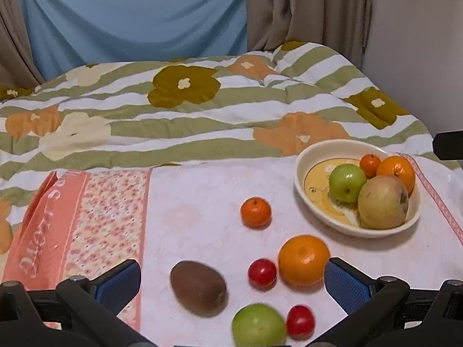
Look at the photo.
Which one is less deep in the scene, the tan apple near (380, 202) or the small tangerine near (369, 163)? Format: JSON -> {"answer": "tan apple"}
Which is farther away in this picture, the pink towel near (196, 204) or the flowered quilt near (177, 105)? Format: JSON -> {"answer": "flowered quilt"}
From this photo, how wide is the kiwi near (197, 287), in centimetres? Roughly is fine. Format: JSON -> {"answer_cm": 7}
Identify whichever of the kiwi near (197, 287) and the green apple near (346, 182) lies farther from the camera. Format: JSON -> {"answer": "green apple"}
